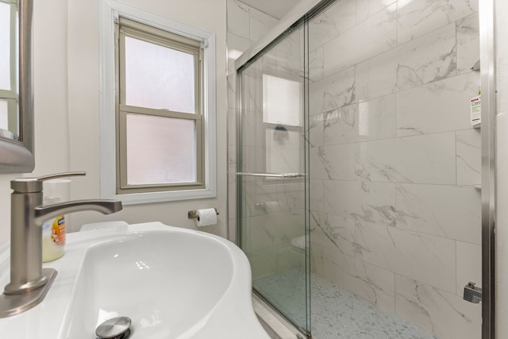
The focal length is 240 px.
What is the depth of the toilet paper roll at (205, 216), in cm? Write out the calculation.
Endpoints: (196, 218), (217, 218)
Real size: about 12.0 cm
Size in the image = 217 - 196 = 21 px
Depth = focal length * real size / size in the image = 240 * 12.0 / 21 = 137.1 cm
